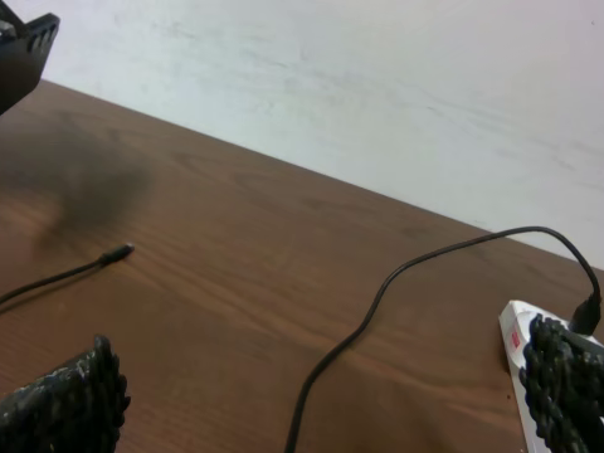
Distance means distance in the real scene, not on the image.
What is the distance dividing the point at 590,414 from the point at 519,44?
0.536 m

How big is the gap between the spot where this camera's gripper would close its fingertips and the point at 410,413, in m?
0.237

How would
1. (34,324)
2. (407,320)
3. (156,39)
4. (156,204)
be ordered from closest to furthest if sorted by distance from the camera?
(34,324), (407,320), (156,204), (156,39)

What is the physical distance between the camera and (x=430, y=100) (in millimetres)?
526

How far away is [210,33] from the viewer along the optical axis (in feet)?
1.884

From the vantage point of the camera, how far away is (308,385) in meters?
0.295

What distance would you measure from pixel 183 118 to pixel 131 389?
1.565ft

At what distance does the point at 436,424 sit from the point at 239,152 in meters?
0.460

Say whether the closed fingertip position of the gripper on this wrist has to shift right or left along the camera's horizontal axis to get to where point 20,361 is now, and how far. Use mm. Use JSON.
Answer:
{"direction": "left", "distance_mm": 183}

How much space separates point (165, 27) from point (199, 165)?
0.704 ft

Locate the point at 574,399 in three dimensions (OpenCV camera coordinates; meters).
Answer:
(0.049, 0.031, 0.072)

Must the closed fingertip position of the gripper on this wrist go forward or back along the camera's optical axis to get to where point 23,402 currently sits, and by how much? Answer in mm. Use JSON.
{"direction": "back", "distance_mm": 25}

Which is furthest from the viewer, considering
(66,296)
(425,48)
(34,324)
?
(425,48)

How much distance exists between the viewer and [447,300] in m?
0.422

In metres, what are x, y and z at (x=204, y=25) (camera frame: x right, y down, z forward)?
(-0.137, -0.282, 0.573)

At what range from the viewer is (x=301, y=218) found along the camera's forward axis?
0.501 metres

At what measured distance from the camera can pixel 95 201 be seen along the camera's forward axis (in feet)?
1.434

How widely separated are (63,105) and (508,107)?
64.7 centimetres

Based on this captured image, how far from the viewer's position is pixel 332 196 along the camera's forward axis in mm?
566

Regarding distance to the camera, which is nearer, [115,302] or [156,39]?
[115,302]

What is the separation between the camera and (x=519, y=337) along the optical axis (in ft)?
1.150

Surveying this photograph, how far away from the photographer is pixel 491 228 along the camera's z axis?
589mm

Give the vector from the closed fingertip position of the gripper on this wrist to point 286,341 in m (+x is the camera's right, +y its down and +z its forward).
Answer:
(-0.015, 0.058, 0.232)

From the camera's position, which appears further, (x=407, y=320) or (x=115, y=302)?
(x=407, y=320)

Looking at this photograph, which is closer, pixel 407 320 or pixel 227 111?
pixel 407 320

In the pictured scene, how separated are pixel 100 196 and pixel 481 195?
1.612 feet

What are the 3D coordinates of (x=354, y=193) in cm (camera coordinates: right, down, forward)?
(7.6, -4.8, 59.2)
